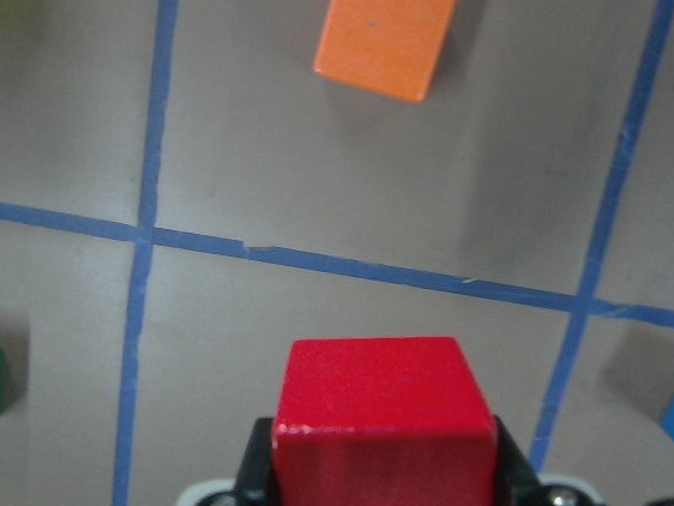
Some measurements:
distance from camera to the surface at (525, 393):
323 mm
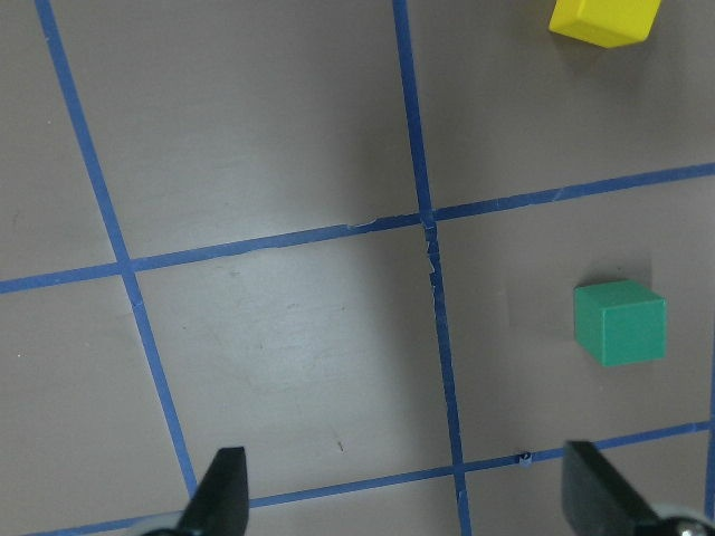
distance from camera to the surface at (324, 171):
391 mm
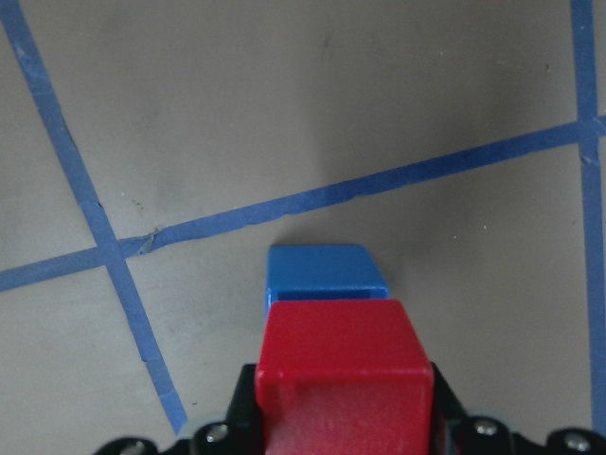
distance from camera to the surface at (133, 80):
190 mm
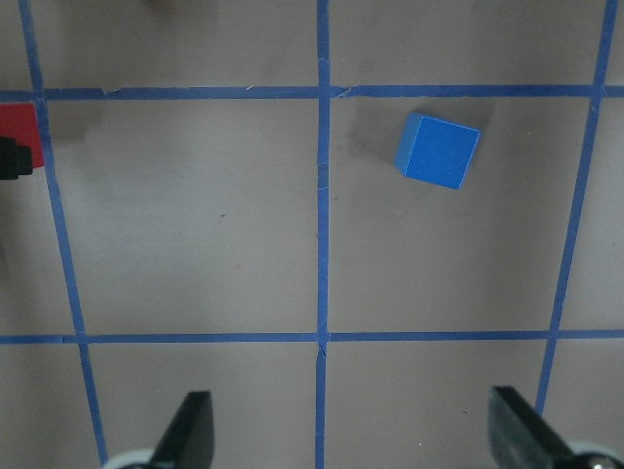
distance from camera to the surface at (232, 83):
388 mm
